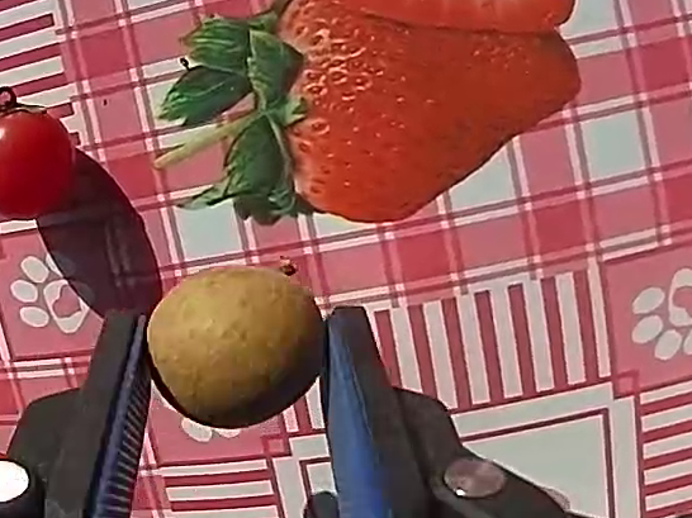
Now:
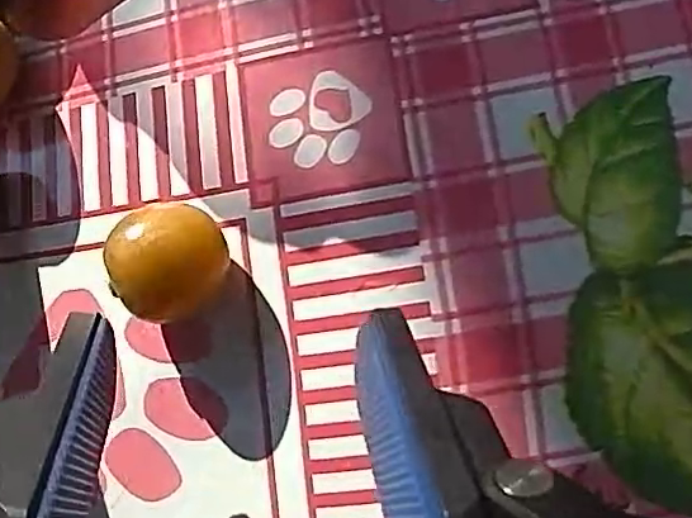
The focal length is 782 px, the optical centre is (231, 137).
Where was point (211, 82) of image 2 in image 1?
out of view
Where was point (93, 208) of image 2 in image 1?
out of view
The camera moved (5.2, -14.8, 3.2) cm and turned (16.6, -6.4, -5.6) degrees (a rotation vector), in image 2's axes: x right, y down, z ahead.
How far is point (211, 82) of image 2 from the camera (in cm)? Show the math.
Same point in image 1: out of view, so can't triangulate
Depth ≈ 15.4 cm
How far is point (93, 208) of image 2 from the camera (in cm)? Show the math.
Same point in image 1: out of view, so can't triangulate
Depth ≈ 15.5 cm
